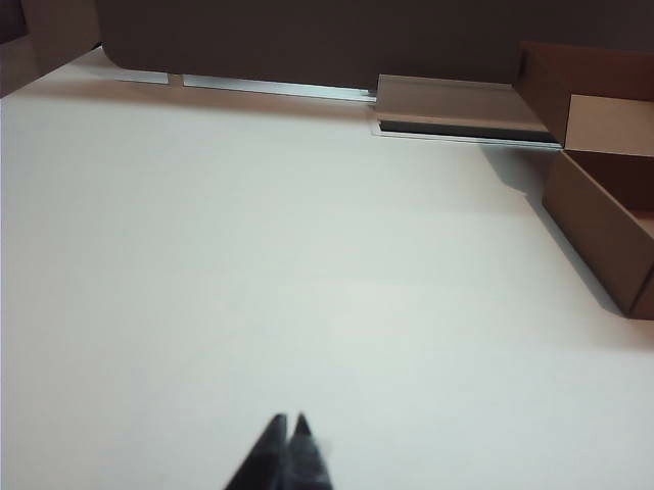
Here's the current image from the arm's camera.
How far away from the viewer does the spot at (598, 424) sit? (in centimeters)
around 27.5cm
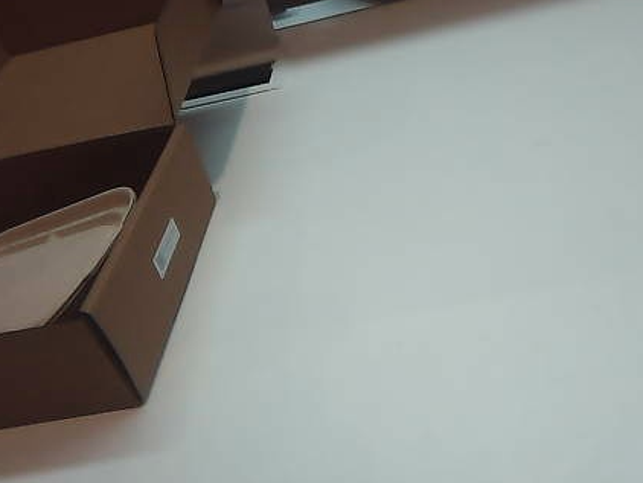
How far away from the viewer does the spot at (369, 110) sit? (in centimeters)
around 54.4cm
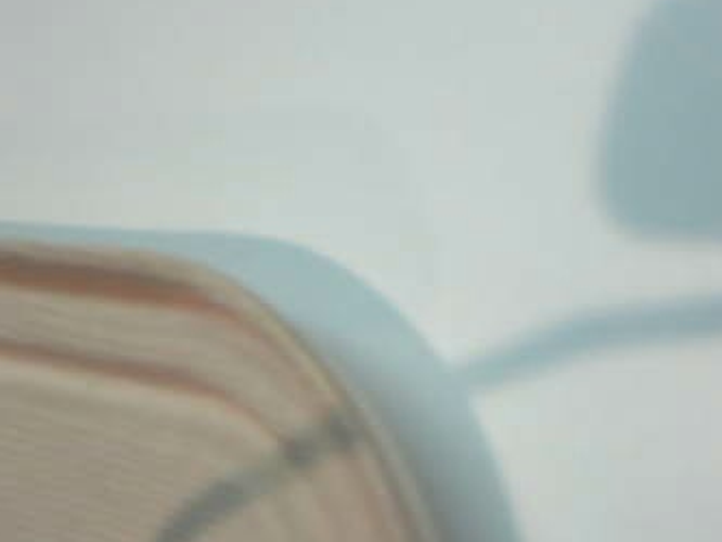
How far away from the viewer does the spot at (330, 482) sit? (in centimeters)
around 11.3cm
